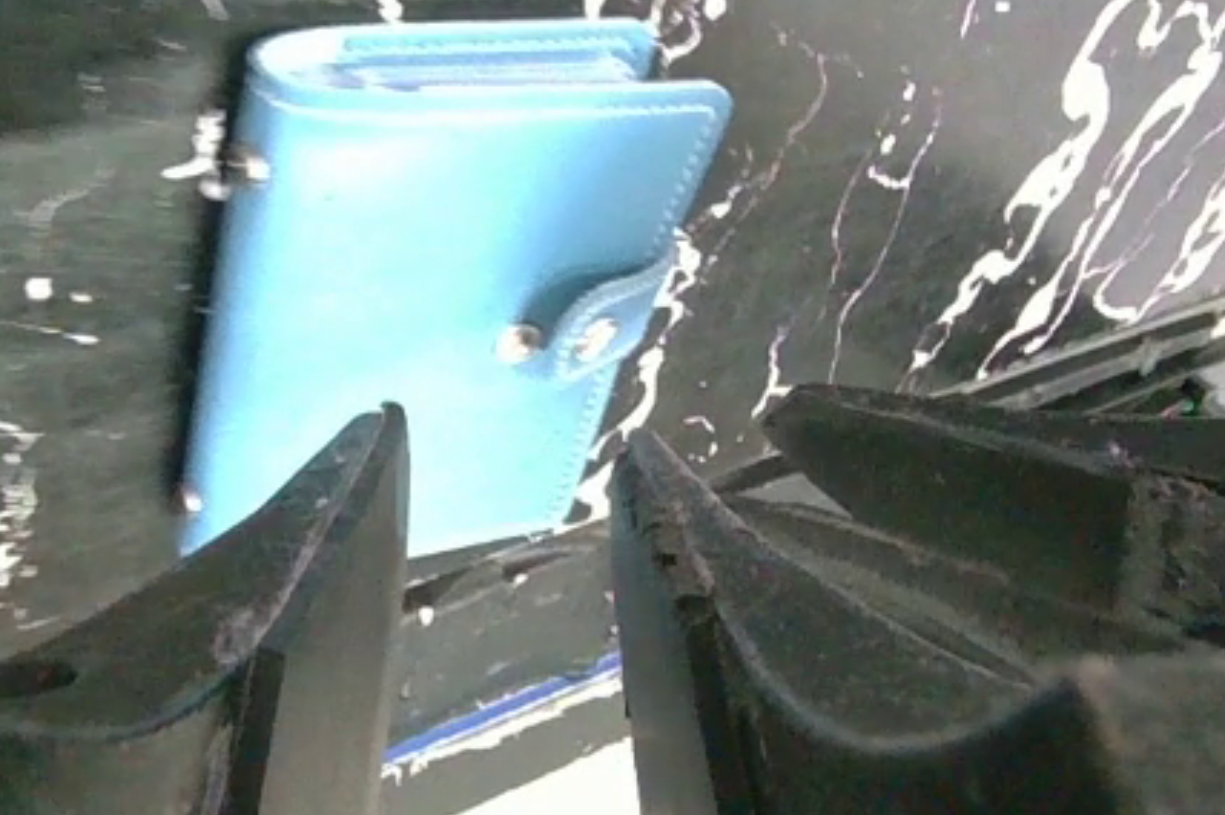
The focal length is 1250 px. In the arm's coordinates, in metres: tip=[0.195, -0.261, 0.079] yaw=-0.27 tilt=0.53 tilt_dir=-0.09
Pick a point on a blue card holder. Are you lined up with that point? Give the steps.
Blue card holder: at (463, 162)
Spot straight below the gripper: (333, 196)
Offset right in the picture ≈ 0.020 m
Offset up in the picture ≈ -0.001 m
Picture right, in the arm's axes = (cos(yaw), sin(yaw)) = (cos(-0.27), sin(-0.27)) = (0.964, -0.267)
Picture up, in the arm's axes = (-sin(yaw), cos(yaw)) = (0.267, 0.964)
Move = offset right × picture right + offset up × picture up = 0.020 × (0.964, -0.267) + (-0.001) × (0.267, 0.964) = (0.019, -0.006) m
Goal = tip + move = (0.195, -0.261) + (0.019, -0.006) = (0.214, -0.267) m
Distance to move = √(0.019² + (-0.006)²) = 0.01992 m
Lined up (within 0.02 m)? 0.01992 < 0.02, so yes
